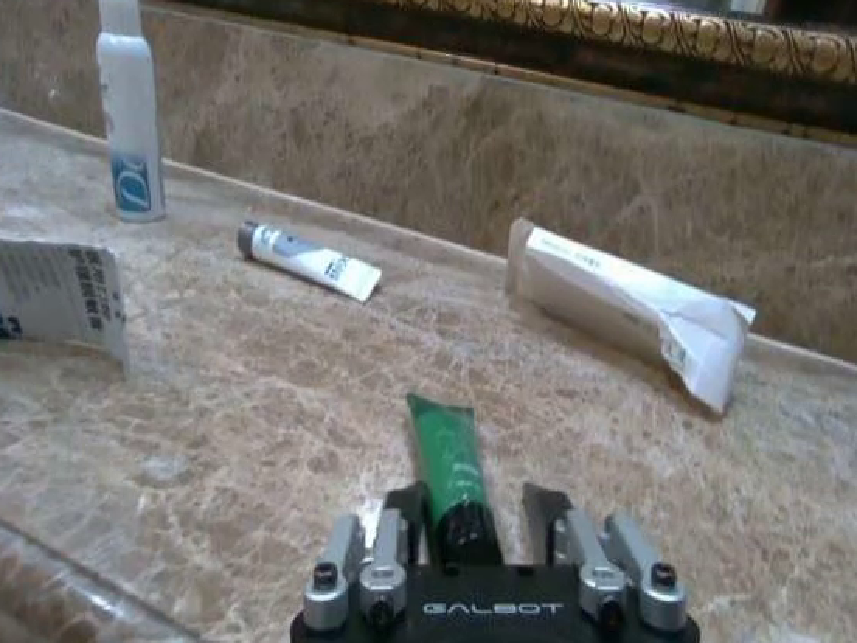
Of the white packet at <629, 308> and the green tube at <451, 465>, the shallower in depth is the green tube.
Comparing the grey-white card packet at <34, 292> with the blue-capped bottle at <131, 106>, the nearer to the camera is the grey-white card packet.
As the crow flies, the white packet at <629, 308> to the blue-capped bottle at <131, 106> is 40.4cm.
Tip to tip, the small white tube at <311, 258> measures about 11.6cm.
